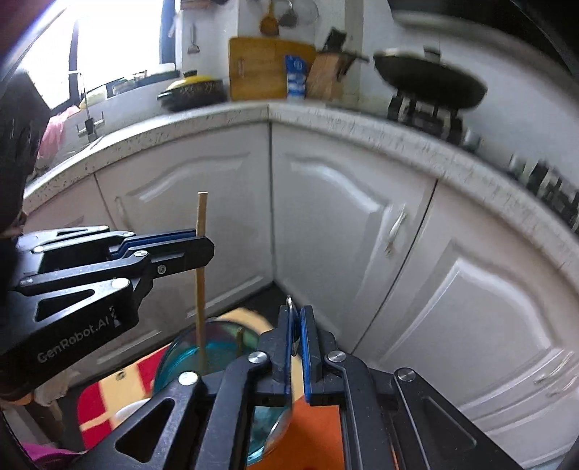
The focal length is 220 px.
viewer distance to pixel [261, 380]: 72 millimetres
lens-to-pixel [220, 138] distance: 471 millimetres
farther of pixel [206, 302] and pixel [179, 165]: pixel [206, 302]
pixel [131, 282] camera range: 70 millimetres
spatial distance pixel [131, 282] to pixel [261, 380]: 62 millimetres
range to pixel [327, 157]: 435 millimetres
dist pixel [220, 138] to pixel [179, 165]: 120 millimetres
